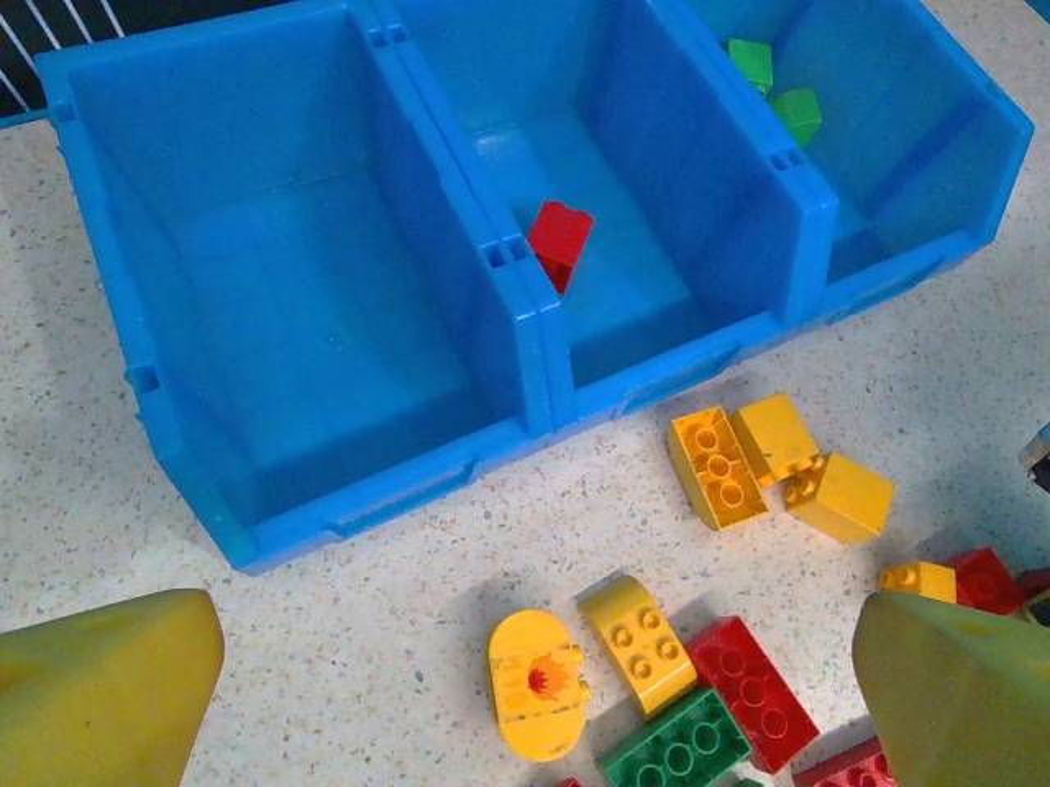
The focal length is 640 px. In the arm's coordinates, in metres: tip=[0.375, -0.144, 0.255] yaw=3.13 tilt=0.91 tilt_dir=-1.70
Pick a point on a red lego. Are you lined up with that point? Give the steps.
Red lego: at (727, 656)
Going straight down, the gripper lands at: (462, 663)
Offset right in the picture: about 0.128 m
Offset up in the picture: about 0.003 m
Picture right, in the arm's axes = (cos(yaw), sin(yaw)) = (cos(3.13), sin(3.13)) = (-1.000, 0.012)
Picture up, in the arm's axes = (-sin(yaw), cos(yaw)) = (-0.012, -1.000)
Move = offset right * picture right + offset up * picture up = 0.128 * (-1.000, 0.012) + 0.003 * (-0.012, -1.000) = (-0.128, -0.001) m
New position = tip + move = (0.375, -0.144) + (-0.128, -0.001) = (0.247, -0.145) m
Length of the move = sqrt((-0.128)^2 + (-0.001)^2) = 0.128 m
Lined up (within 0.02 m)? 0.128 >= 0.02, so no
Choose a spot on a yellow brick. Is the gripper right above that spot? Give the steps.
Yellow brick: at (840, 499)
Going straight down, the gripper lands at: (462, 663)
Offset right in the picture: about 0.193 m
Offset up in the picture: about 0.080 m
Picture right, in the arm's axes = (cos(yaw), sin(yaw)) = (cos(3.13), sin(3.13)) = (-1.000, 0.012)
Picture up, in the arm's axes = (-sin(yaw), cos(yaw)) = (-0.012, -1.000)
Move = offset right * picture right + offset up * picture up = 0.193 * (-1.000, 0.012) + 0.080 * (-0.012, -1.000) = (-0.194, -0.078) m
New position = tip + move = (0.375, -0.144) + (-0.194, -0.078) = (0.181, -0.222) m
Length of the move = sqrt((-0.194)^2 + (-0.078)^2) = 0.209 m
Lined up (within 0.02 m)? 0.209 >= 0.02, so no
